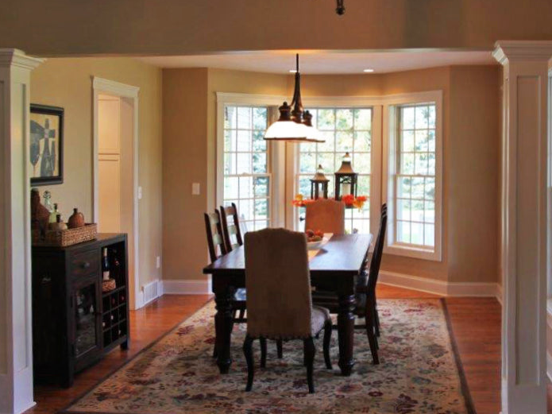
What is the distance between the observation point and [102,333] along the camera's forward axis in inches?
194

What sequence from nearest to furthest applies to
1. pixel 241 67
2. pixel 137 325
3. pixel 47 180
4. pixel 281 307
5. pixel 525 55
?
pixel 525 55
pixel 281 307
pixel 47 180
pixel 137 325
pixel 241 67

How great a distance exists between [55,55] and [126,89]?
8.18 ft

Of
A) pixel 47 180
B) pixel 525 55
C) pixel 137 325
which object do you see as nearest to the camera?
pixel 525 55

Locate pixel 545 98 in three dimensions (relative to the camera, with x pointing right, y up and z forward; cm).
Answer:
(145, 58, 353)

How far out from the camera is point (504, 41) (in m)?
3.48

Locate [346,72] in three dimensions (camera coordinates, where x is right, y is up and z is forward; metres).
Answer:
(0.84, 1.59, 7.86)

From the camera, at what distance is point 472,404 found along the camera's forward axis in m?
3.99

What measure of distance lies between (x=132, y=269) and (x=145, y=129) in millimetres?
1450

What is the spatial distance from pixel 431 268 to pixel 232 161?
8.50 feet

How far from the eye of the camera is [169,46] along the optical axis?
12.7 feet

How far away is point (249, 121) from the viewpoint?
7.92 metres

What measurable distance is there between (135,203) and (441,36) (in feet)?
12.8

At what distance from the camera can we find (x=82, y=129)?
5553 mm

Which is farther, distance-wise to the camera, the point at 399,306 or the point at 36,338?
the point at 399,306

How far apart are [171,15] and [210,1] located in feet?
0.79

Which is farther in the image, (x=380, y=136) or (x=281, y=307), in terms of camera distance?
(x=380, y=136)

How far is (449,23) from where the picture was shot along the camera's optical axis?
362 centimetres

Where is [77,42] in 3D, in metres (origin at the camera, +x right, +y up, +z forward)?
(-1.15, 0.95, 3.91)

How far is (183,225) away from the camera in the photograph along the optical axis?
7.46 meters

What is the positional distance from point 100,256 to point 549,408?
10.3 ft

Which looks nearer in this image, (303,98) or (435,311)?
(435,311)

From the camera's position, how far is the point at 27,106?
13.2ft
